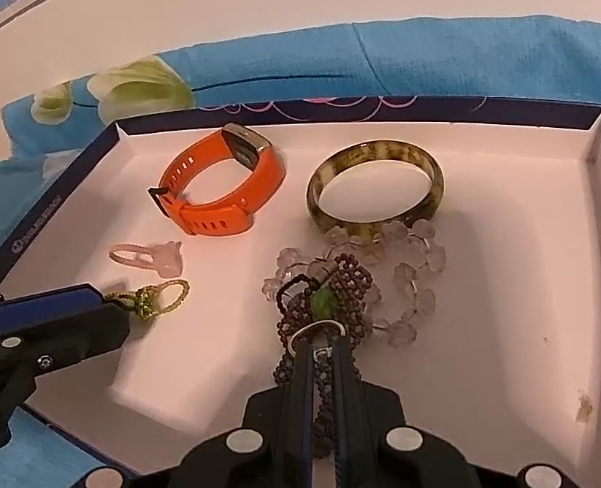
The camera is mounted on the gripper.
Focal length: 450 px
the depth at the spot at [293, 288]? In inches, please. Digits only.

6.6

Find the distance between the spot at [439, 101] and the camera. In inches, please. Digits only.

7.6

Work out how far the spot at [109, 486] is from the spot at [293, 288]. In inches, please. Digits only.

4.4

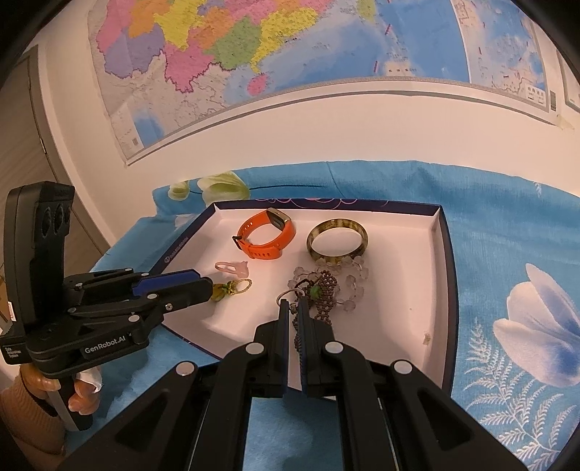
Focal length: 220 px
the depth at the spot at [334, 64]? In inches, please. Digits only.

7.6

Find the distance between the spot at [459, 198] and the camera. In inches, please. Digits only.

8.4

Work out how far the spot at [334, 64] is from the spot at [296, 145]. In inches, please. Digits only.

5.2

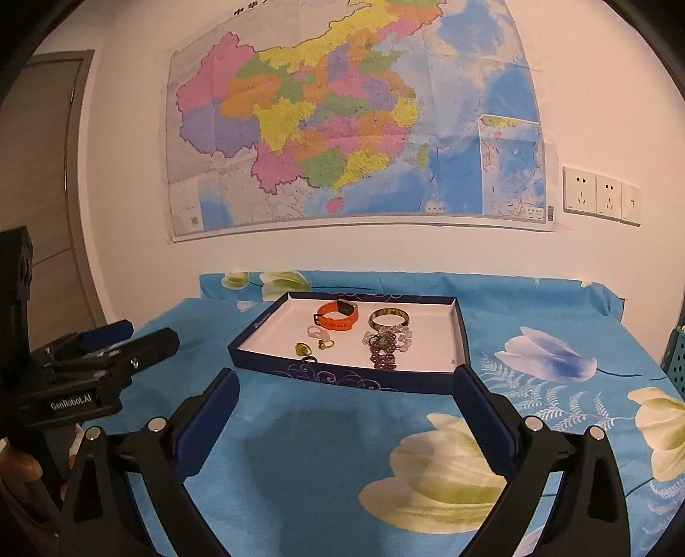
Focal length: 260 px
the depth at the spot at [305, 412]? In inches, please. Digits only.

9.9

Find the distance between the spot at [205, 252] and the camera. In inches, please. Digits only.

24.2

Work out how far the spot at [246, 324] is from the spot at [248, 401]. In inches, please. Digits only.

7.5

